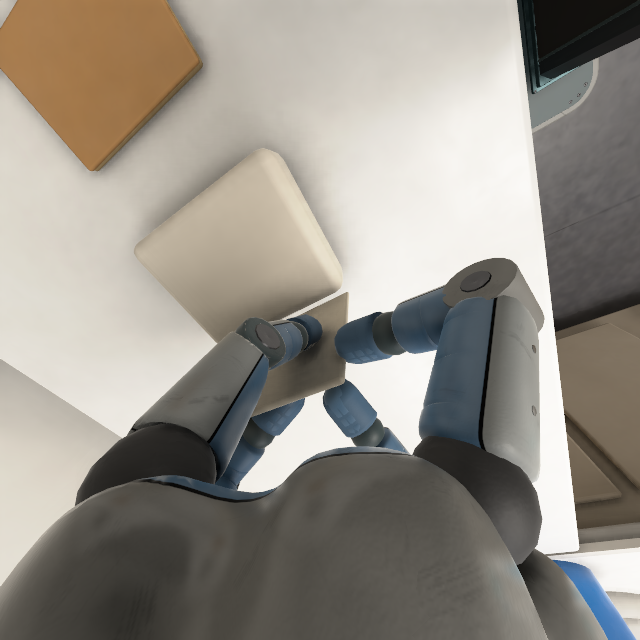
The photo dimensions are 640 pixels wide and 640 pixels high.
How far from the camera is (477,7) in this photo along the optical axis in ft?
0.528

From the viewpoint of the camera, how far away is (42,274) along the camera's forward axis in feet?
0.929

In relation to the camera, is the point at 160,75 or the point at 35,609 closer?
the point at 35,609

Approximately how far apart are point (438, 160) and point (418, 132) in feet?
0.094

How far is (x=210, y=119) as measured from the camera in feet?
0.655

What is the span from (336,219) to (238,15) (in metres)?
0.154

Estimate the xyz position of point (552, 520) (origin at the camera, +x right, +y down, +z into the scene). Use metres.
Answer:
(0.513, 0.442, 0.522)

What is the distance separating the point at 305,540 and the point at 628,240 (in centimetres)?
174.2

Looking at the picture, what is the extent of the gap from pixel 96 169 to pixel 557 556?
117.6 cm

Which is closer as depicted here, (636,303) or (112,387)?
(112,387)

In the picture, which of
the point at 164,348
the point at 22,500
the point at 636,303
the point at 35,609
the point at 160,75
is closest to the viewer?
the point at 35,609

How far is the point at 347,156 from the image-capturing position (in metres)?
0.207

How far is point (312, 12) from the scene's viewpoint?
16.6 cm

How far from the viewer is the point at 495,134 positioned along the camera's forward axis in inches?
7.64

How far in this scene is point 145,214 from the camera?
24.2 cm

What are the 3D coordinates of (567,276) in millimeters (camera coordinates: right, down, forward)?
(1191, -209, 1139)

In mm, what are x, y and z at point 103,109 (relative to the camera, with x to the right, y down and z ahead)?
(-175, -171, 192)

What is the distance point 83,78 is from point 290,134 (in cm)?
16.2

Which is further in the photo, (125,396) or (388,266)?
(125,396)

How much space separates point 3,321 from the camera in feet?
1.061

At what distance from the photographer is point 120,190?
9.11 inches

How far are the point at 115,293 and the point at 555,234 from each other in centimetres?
154.0

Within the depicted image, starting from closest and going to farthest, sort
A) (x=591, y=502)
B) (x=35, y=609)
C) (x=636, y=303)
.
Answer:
(x=35, y=609), (x=591, y=502), (x=636, y=303)
